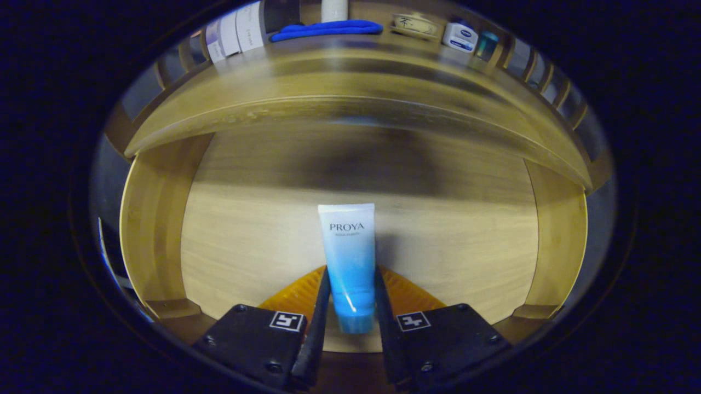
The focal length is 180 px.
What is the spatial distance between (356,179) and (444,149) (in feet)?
0.394

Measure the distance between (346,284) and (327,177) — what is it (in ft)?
0.364

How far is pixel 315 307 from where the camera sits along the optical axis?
0.079m

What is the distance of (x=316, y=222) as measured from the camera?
15.2cm

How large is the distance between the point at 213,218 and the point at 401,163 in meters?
0.215

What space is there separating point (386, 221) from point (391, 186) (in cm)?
4.0

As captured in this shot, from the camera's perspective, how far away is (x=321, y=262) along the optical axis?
0.140 meters

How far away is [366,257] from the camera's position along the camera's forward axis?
11.2cm

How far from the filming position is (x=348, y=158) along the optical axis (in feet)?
0.577

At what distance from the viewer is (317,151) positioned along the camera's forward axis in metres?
0.177

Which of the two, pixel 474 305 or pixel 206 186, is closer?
pixel 474 305

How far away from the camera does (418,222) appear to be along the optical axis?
0.155m

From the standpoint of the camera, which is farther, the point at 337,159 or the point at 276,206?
the point at 337,159

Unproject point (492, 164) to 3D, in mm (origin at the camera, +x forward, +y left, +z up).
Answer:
(188, -195, 57)

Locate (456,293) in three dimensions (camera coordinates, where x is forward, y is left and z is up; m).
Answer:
(0.128, -0.100, -0.107)

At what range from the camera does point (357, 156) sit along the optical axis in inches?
6.99
